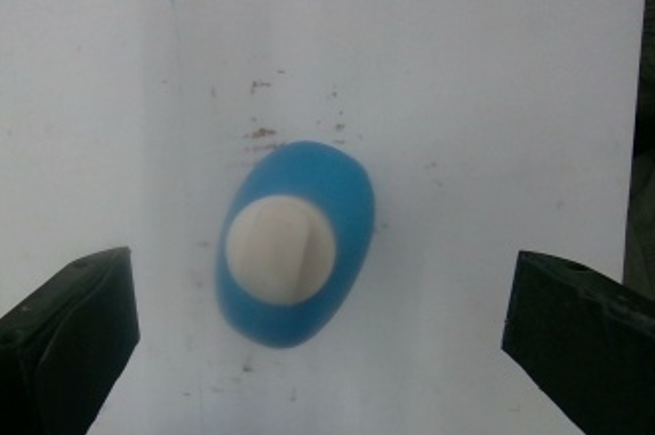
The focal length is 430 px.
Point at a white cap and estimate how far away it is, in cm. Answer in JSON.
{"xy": [281, 250], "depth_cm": 11.7}
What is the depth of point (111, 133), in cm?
33.6
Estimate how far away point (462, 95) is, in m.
0.285
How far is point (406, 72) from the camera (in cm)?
29.0
